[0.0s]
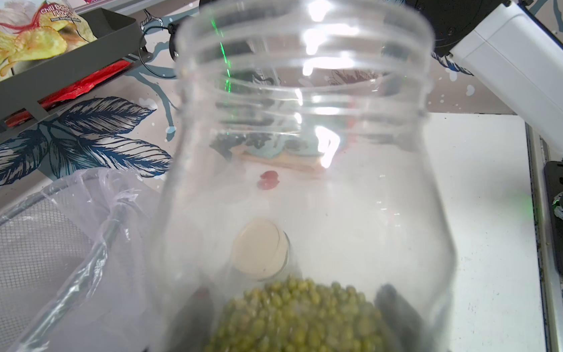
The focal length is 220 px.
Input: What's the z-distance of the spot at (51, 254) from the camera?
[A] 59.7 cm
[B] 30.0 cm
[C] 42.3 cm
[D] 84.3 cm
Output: B
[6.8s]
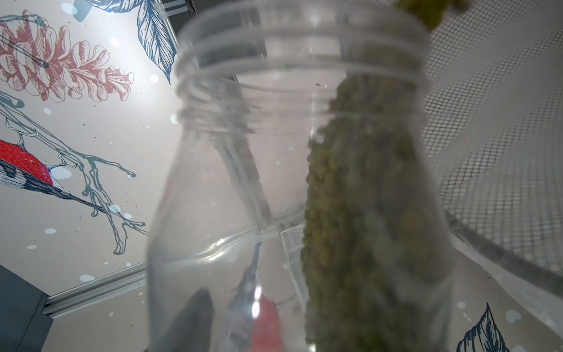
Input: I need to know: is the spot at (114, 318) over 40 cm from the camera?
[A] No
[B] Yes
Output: B
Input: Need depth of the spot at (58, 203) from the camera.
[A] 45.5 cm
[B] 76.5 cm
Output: A
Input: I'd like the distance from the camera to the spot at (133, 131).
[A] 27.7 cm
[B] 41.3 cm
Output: B
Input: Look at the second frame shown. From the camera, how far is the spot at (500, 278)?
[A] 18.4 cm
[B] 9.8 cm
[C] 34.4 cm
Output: B
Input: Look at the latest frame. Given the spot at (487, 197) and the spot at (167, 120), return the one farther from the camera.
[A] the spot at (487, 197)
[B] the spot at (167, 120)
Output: B
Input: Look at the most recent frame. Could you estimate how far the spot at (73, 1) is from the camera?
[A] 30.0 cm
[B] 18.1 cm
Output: A
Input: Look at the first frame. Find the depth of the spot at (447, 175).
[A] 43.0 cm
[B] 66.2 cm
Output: A
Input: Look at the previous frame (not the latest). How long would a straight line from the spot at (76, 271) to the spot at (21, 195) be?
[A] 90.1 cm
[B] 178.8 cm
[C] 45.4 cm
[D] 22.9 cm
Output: C
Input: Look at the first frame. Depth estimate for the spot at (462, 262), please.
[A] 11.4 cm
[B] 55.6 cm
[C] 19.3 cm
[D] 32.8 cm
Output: D
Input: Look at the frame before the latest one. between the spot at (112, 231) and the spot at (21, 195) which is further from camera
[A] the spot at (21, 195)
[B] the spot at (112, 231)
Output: A
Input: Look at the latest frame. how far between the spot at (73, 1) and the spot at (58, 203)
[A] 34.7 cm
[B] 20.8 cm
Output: A
